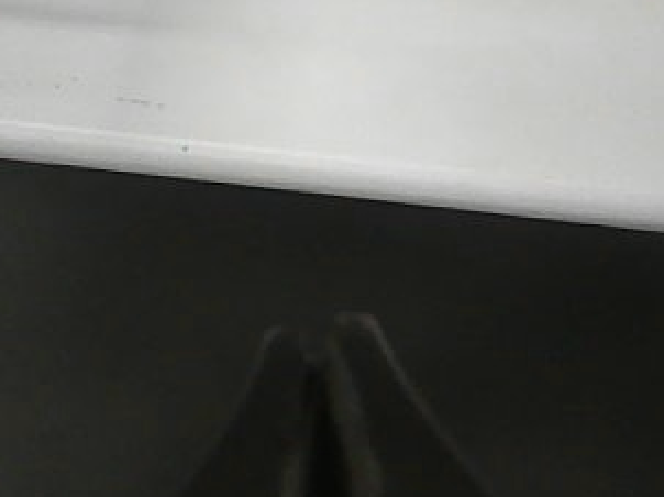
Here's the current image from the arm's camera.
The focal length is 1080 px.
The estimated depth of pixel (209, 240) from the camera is 118 cm.
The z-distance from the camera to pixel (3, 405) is 120 cm.
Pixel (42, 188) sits 112 cm from the camera.
